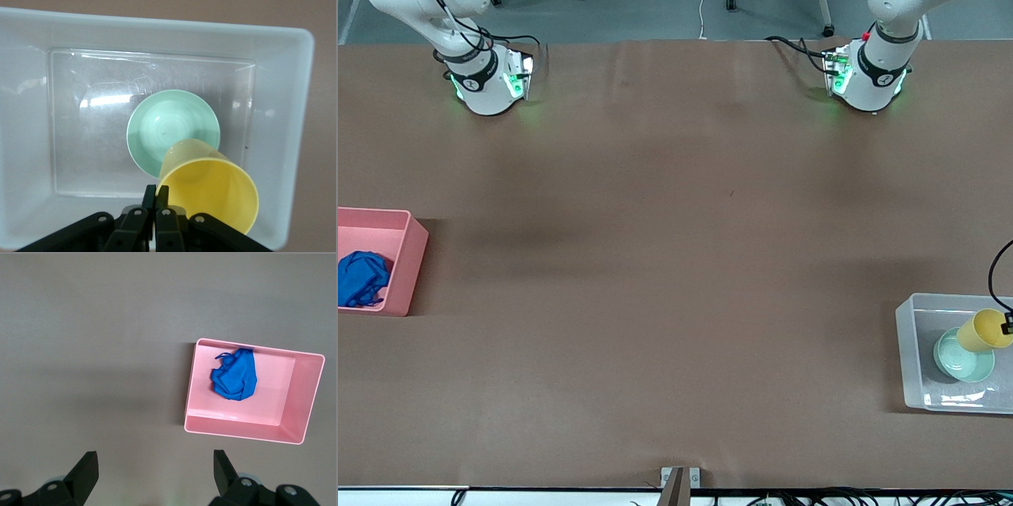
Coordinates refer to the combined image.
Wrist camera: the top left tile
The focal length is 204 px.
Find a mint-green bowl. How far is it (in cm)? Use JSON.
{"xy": [168, 126], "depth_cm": 30.5}
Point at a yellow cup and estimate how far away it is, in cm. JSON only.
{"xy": [209, 189], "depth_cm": 22.2}
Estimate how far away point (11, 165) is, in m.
0.23
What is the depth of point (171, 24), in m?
0.19
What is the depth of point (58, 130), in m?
0.30
